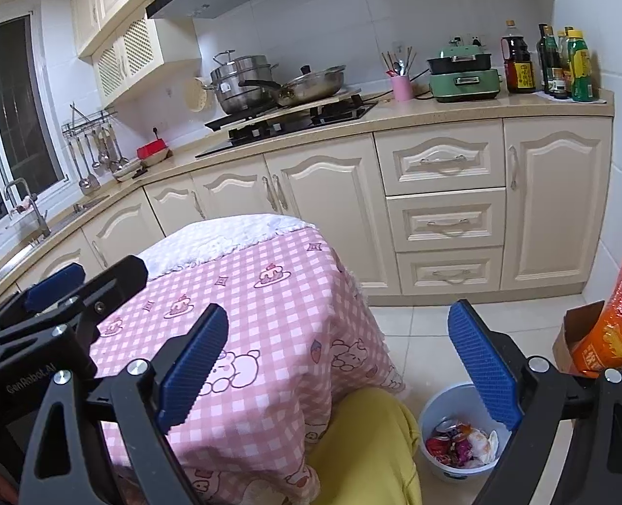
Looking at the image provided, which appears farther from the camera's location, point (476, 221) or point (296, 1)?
point (296, 1)

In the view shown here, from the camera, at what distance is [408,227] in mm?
994

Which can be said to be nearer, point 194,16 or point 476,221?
point 476,221

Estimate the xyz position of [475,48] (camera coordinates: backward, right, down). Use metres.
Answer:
(-0.686, 0.517, -0.645)

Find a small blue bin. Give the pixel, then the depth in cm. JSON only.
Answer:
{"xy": [458, 433], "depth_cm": 64.4}

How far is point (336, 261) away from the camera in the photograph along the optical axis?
0.458 m

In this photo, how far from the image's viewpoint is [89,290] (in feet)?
0.347

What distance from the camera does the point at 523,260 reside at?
896 millimetres

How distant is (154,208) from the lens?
4.726ft

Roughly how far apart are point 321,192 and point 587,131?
941 mm

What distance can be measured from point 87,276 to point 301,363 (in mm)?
1289

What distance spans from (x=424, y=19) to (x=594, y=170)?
956 mm

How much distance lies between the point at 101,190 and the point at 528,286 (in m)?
2.374

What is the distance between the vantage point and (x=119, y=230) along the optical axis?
1259 millimetres

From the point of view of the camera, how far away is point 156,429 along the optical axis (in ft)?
0.176

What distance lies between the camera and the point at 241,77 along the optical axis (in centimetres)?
112.5

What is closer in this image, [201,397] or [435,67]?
[201,397]

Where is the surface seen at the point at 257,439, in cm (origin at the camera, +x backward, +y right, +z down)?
(-23.6, -5.3, 17.5)
